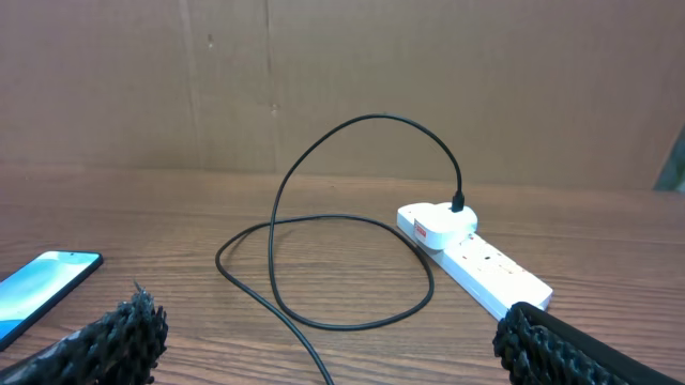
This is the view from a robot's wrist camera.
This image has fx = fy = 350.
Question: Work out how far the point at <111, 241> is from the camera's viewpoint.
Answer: 0.444 metres

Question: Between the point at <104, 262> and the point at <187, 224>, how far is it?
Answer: 0.109 metres

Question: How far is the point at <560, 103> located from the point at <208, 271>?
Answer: 0.567 metres

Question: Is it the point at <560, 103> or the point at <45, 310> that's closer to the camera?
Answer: the point at <45, 310>

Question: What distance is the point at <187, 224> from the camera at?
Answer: 0.483 metres

